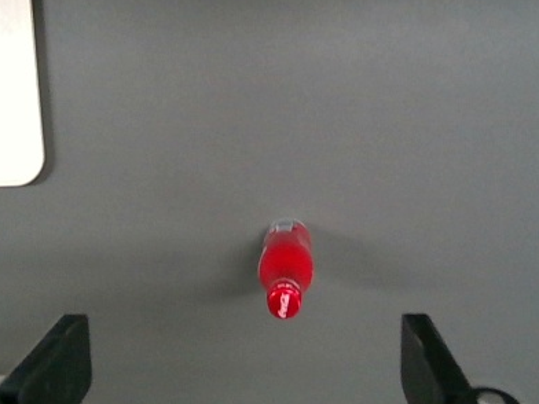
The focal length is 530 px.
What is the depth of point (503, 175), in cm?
59.5
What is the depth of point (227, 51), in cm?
58.9
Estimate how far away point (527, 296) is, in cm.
60.7
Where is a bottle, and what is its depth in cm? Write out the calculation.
Pixel: (286, 268)
Edges: (259, 269), (314, 269)
Span in the image = 314 − 259 = 55 px
Physical span ≈ 5.4 cm
Depth = focal length × physical span ÷ span in the image = 530 × 5.4 ÷ 55 = 52.0 cm
